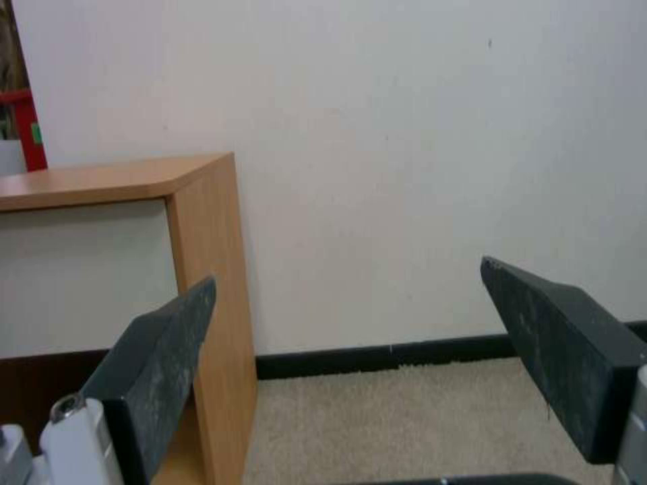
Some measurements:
**What's the depth to the spot at pixel (x=102, y=81)?**
About 68.3 cm.

**What distance is the spot at pixel (x=98, y=72) from the camera at?**
About 67.9 cm.

**What depth does the camera see the spot at pixel (x=282, y=58) at?**
About 69.3 cm.

**How far away from the viewer does the spot at pixel (x=453, y=181) sit?**
About 77.0 cm.

**Along the viewing direction, how far away is the spot at pixel (x=241, y=183)?**
About 74.4 cm.

**Estimate how far from the lens the spot at pixel (x=89, y=116) is.**
About 69.6 cm.

**how far the spot at pixel (x=282, y=58) from the spot at pixel (x=98, y=72)**
About 38.8 cm.

**What's the depth to the spot at pixel (x=556, y=143)?**
About 76.1 cm.

